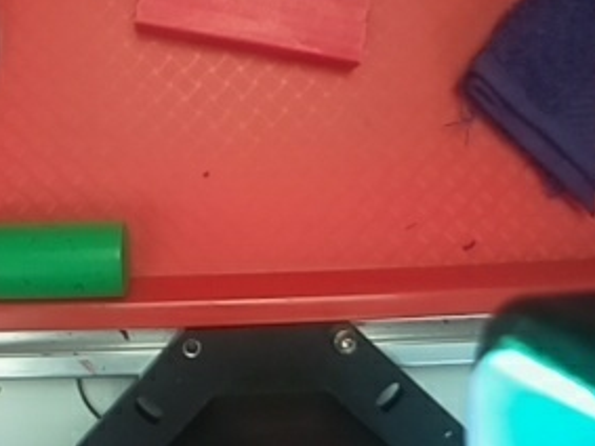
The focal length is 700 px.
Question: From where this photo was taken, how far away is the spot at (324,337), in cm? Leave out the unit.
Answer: 28.1

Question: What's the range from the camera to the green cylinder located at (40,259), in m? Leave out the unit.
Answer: 0.250

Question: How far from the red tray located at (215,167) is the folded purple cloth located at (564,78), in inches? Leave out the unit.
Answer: 5.9

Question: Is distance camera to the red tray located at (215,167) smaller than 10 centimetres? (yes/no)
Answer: No

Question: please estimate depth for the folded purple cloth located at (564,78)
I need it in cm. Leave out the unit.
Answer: 29.3

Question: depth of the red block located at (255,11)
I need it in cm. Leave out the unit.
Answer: 27.2

